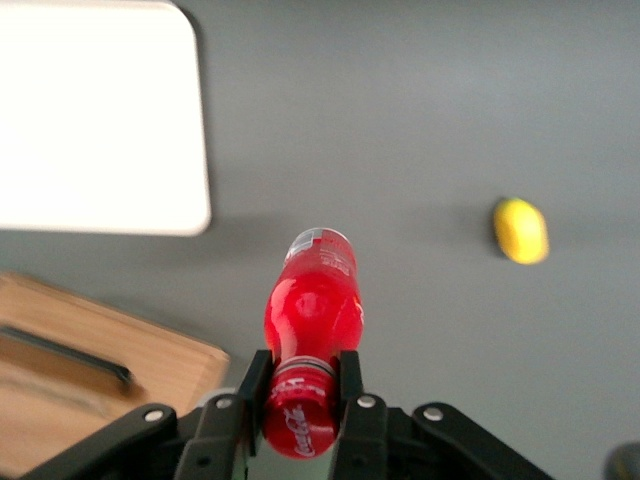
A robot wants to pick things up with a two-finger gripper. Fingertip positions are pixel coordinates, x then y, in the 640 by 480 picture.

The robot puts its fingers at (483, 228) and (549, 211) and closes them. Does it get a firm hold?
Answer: Yes

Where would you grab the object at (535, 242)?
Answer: [[495, 255], [539, 202]]

